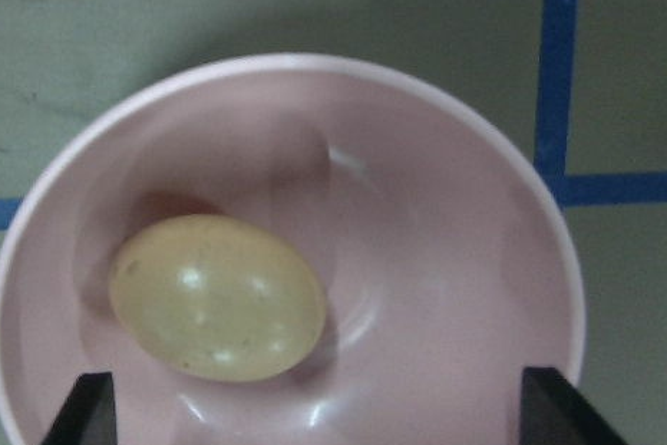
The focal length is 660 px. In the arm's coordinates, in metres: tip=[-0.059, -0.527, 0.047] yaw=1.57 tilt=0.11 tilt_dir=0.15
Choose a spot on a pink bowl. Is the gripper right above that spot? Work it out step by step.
Pink bowl: pixel (431, 230)
Going straight down, the gripper lands at: (306, 352)
Gap right in the image ≈ 0.036 m
Gap up in the image ≈ 0.028 m
Image right, in the arm's axes = (cos(yaw), sin(yaw)) = (cos(1.57), sin(1.57)) = (0.001, 1.000)
Image up, in the arm's axes = (-sin(yaw), cos(yaw)) = (-1.000, 0.001)
Move = gap right * image right + gap up * image up = 0.036 * (0.001, 1.000) + 0.028 * (-1.000, 0.001) = (-0.028, 0.036) m
Goal = tip + move = (-0.059, -0.527) + (-0.028, 0.036) = (-0.087, -0.491) m
Distance to move = sqrt((-0.028)^2 + 0.036^2) = 0.046 m
Lined up (within 0.02 m)? 0.046 >= 0.02, so no
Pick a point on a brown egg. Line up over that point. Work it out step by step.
Brown egg: pixel (214, 294)
Going straight down, the gripper lands at: (306, 352)
Gap right in the image ≈ -0.024 m
Gap up in the image ≈ 0.017 m
Image right, in the arm's axes = (cos(yaw), sin(yaw)) = (cos(1.57), sin(1.57)) = (0.001, 1.000)
Image up, in the arm's axes = (-sin(yaw), cos(yaw)) = (-1.000, 0.001)
Move = gap right * image right + gap up * image up = -0.024 * (0.001, 1.000) + 0.017 * (-1.000, 0.001) = (-0.017, -0.024) m
Goal = tip + move = (-0.059, -0.527) + (-0.017, -0.024) = (-0.076, -0.551) m
Distance to move = sqrt((-0.017)^2 + (-0.024)^2) = 0.029 m
Lined up to begin with (within 0.02 m)? 0.029 >= 0.02, so no
